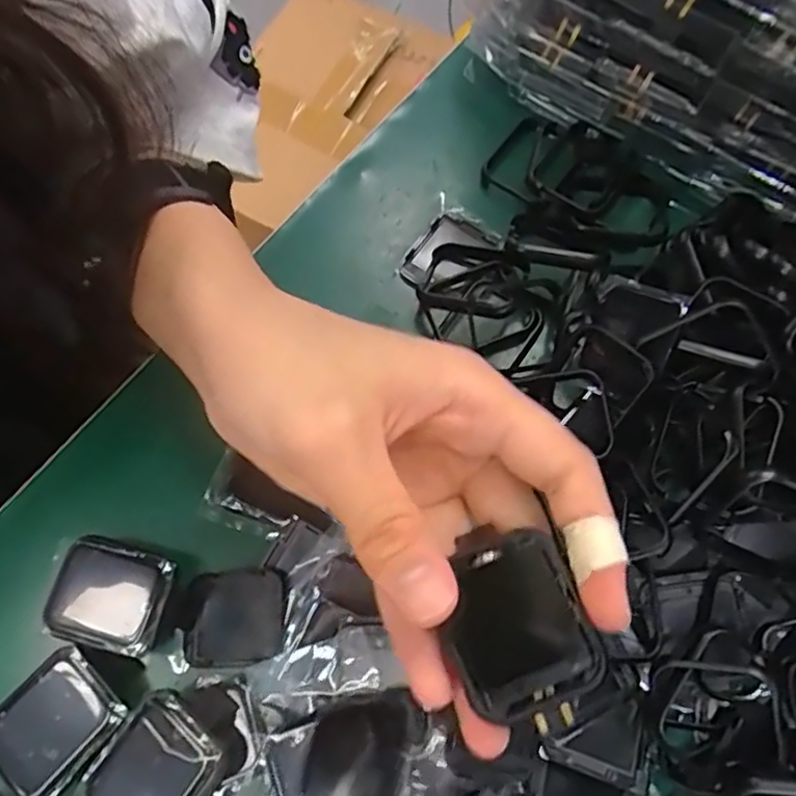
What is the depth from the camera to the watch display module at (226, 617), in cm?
23.3
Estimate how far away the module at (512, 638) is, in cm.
16.2
